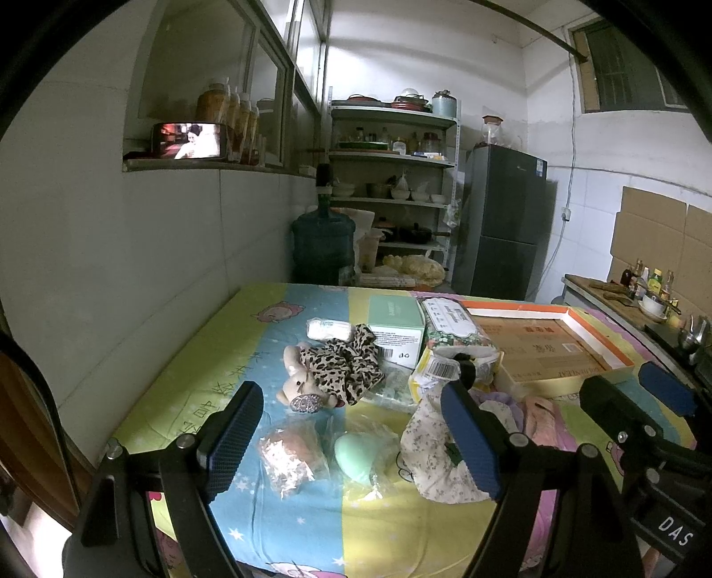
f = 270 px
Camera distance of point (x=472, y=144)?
1.968 meters
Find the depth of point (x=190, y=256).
0.374 meters
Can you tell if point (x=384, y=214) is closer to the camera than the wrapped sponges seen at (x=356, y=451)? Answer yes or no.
No
